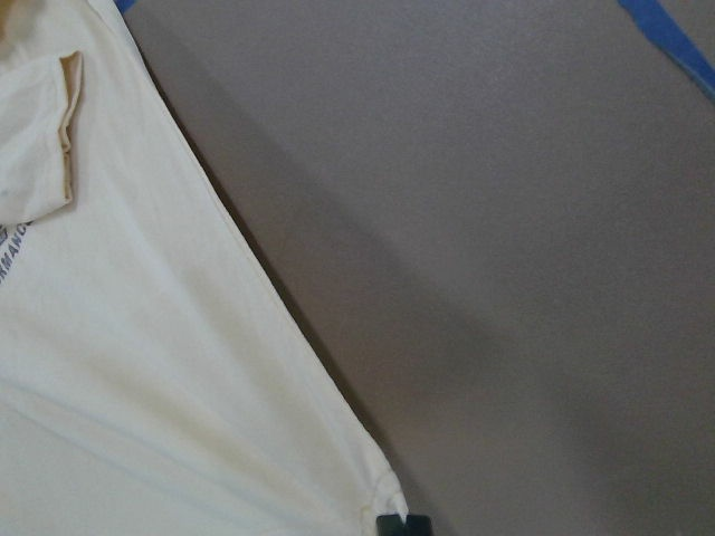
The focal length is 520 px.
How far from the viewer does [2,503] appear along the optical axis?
0.309 m

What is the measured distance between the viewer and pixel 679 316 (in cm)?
17.9

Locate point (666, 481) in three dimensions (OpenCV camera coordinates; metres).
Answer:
(0.107, 0.075, 0.178)

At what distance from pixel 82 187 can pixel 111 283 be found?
0.197ft

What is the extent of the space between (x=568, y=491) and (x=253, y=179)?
0.189 meters

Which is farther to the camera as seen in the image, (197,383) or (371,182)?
(197,383)

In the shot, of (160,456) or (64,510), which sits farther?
(64,510)

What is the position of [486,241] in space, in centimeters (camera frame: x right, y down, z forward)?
(5.1, -1.0, 20.6)

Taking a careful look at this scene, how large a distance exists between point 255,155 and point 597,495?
0.666ft

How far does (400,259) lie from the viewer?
0.219 metres

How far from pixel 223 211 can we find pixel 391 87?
0.326 feet

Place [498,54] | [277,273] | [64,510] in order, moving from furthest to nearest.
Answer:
[64,510]
[277,273]
[498,54]

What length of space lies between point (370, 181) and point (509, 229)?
6.3 centimetres

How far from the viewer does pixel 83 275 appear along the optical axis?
0.929 ft

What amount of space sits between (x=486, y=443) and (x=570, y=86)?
0.141 meters

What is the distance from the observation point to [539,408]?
195 mm

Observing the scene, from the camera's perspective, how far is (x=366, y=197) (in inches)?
8.92

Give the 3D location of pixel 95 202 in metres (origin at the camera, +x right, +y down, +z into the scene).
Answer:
(-0.146, -0.035, 0.286)

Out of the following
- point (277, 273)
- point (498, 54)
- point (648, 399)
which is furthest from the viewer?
point (277, 273)

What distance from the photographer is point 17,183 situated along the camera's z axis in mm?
306

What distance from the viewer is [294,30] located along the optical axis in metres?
0.245

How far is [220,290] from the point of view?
250 millimetres

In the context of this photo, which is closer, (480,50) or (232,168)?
(480,50)
